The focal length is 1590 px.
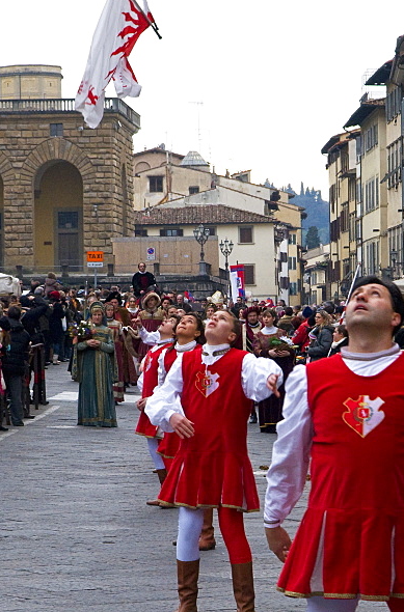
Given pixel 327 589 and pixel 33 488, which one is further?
pixel 33 488

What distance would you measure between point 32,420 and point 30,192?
172 feet

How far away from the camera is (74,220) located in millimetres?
76491

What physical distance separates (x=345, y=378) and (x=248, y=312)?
64.5 ft

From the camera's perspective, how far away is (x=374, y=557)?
16.2 ft

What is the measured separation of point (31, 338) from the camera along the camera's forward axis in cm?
2376

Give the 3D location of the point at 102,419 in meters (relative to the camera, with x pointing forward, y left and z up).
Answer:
(22.14, 1.39, -1.59)

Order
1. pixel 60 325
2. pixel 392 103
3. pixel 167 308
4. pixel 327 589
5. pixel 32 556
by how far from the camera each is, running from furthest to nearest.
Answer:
pixel 392 103 → pixel 60 325 → pixel 167 308 → pixel 32 556 → pixel 327 589

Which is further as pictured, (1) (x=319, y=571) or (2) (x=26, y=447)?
(2) (x=26, y=447)

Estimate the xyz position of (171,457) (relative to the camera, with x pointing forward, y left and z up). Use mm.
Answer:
(11202, 213, -1074)

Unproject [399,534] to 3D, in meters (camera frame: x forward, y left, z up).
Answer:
(5.00, -0.62, -0.72)

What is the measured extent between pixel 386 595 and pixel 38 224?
72775 millimetres

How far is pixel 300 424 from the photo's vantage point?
5166 millimetres

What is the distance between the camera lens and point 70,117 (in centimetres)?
7365

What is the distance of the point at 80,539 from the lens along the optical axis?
11.3 metres

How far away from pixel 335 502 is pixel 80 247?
71.8m

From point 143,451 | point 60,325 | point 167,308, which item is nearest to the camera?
point 143,451

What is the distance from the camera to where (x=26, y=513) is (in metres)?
12.8

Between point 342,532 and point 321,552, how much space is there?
98mm

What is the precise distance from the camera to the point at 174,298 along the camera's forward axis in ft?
126

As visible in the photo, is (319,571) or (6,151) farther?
(6,151)

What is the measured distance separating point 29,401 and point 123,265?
48.5 meters

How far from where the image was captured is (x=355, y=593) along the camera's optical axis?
4.95m
